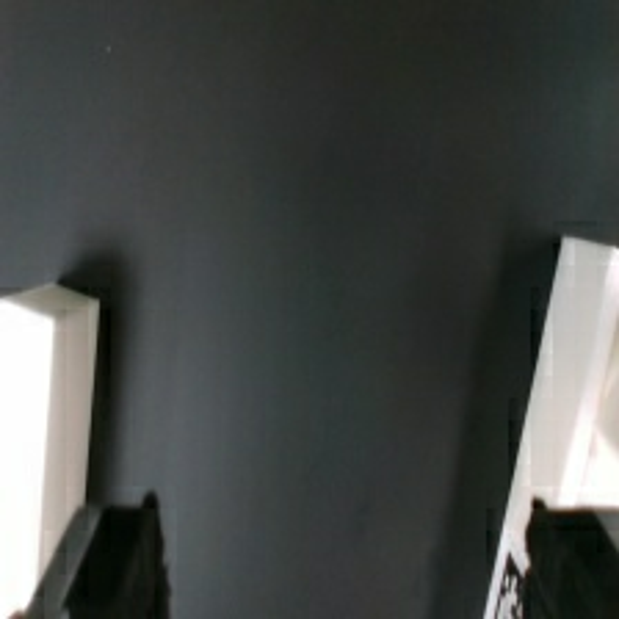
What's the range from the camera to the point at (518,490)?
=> 17.8 cm
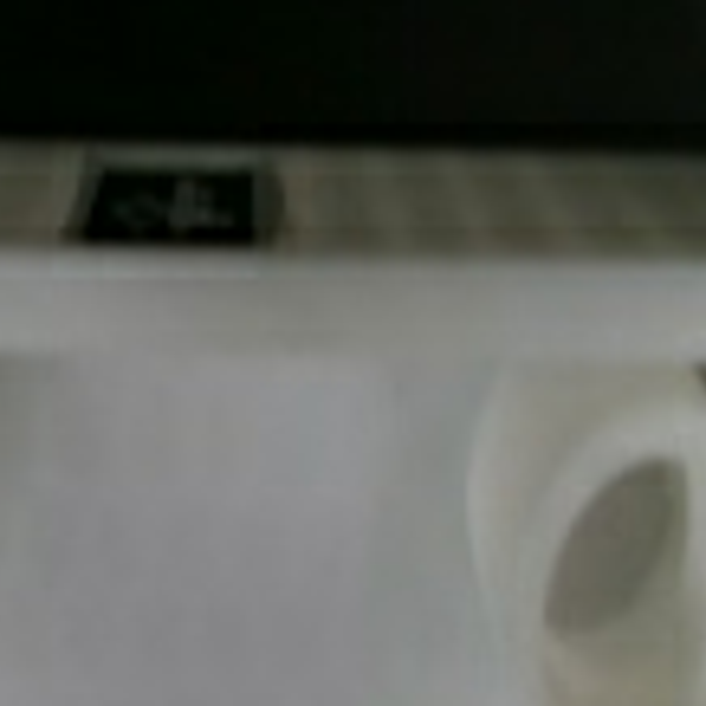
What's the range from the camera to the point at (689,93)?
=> 14.6 cm
